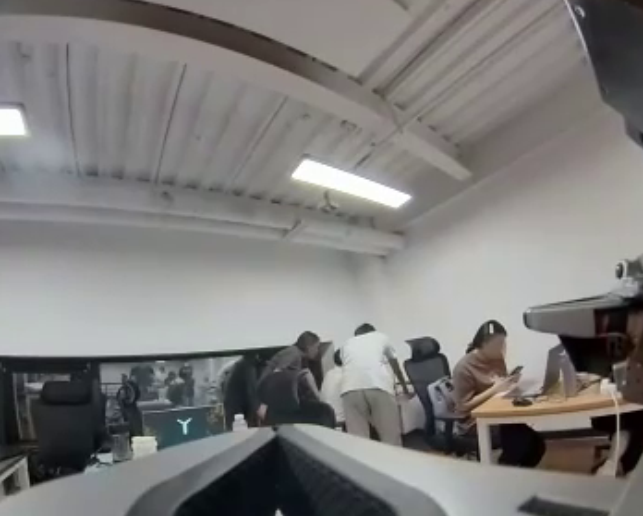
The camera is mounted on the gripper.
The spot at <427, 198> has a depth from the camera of 321.8 cm.
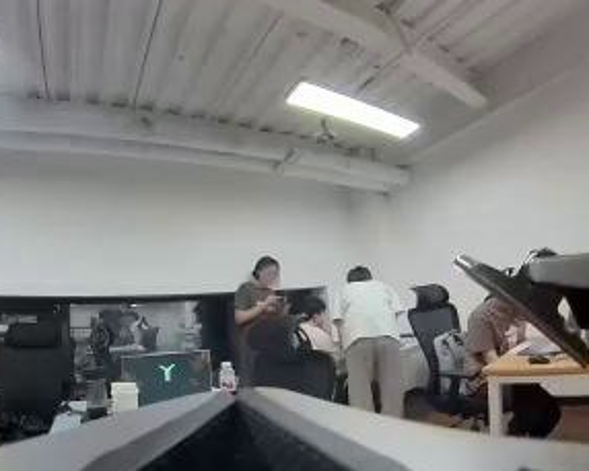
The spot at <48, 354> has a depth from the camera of 150.8 cm.
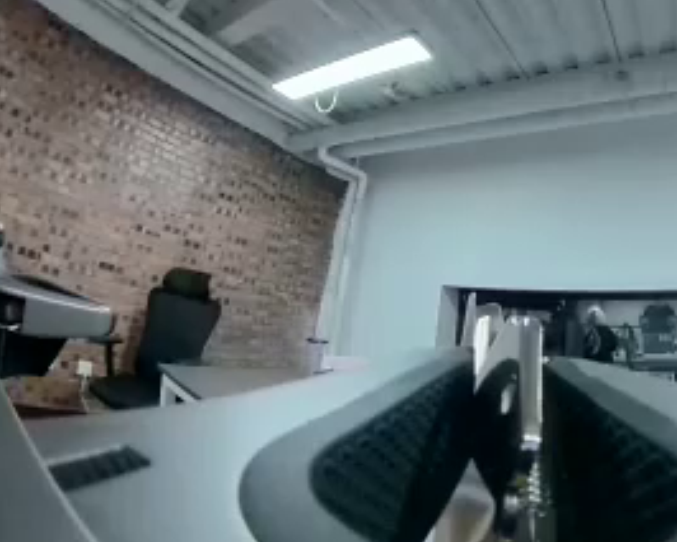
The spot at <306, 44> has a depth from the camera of 249.6 cm.
